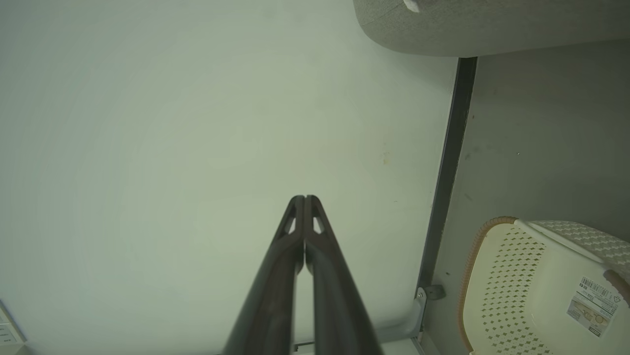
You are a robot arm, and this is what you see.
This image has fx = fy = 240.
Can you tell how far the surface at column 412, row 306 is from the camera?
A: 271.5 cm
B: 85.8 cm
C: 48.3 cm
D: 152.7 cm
B
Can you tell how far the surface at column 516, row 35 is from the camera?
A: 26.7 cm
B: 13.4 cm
A
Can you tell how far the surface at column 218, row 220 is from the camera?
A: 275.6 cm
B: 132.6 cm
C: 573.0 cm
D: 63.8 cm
D
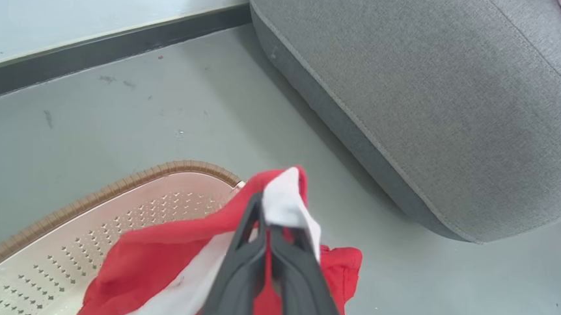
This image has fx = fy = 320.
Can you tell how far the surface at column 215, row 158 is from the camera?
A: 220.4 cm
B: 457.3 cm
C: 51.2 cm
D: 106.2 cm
C
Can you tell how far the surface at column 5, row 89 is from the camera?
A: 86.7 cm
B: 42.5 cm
B
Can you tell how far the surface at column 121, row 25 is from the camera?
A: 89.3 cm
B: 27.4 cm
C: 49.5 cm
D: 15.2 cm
C
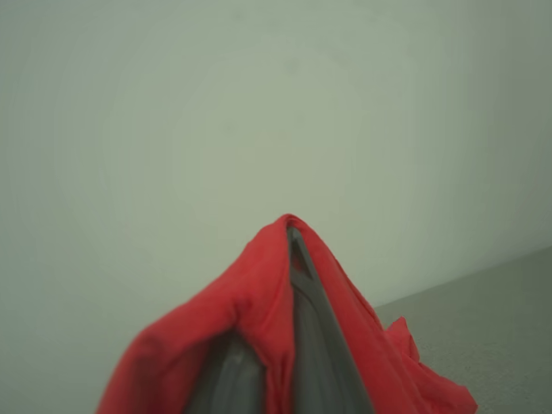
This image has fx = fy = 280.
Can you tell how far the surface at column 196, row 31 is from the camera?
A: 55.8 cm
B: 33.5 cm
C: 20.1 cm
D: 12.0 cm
A
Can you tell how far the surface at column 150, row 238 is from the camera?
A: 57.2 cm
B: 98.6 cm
A
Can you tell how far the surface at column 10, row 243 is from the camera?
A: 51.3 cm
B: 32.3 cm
A
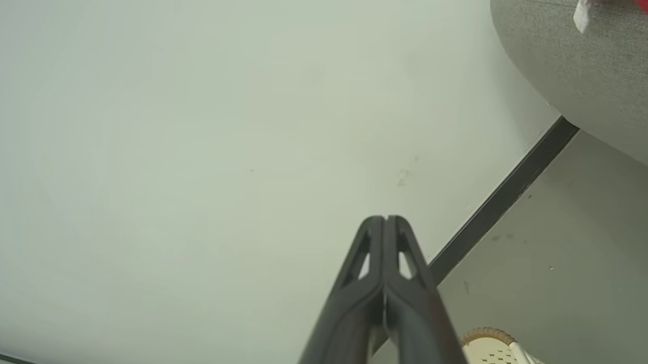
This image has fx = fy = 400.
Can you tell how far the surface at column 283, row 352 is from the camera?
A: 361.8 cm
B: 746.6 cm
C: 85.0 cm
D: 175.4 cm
C
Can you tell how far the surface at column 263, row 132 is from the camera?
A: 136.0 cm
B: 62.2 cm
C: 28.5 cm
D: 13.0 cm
B
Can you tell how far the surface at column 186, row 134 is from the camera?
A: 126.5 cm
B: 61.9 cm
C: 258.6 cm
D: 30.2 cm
B
